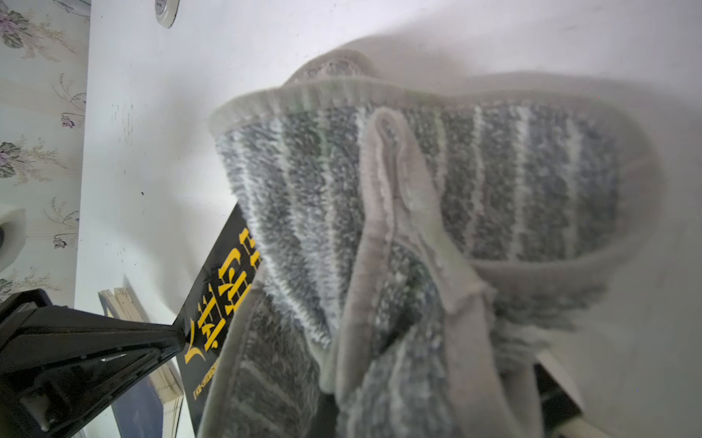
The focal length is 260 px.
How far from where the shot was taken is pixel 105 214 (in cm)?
37.8

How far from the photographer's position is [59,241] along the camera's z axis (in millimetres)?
542

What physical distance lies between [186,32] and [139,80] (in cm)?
12.2

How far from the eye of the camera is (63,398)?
15.9 centimetres

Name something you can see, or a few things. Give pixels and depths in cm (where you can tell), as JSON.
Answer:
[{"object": "cloth", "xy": [385, 224]}, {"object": "black book", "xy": [220, 304], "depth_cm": 17.5}]

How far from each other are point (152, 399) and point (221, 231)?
177 mm

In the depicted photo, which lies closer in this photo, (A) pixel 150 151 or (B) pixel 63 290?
(A) pixel 150 151

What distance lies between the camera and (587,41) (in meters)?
0.074

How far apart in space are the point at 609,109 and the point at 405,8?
0.082 m

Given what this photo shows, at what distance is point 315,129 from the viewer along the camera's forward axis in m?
0.064

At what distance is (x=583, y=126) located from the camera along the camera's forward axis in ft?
0.202

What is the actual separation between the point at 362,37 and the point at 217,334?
0.188 m

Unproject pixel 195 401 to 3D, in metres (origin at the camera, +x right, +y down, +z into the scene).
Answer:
(-0.115, 0.126, 0.196)

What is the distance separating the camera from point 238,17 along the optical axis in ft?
0.592

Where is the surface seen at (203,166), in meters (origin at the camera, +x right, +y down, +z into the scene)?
(-0.116, -0.039, 0.205)

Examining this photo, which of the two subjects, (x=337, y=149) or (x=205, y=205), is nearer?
(x=337, y=149)

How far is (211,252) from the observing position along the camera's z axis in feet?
0.612

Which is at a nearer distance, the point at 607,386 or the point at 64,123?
the point at 607,386
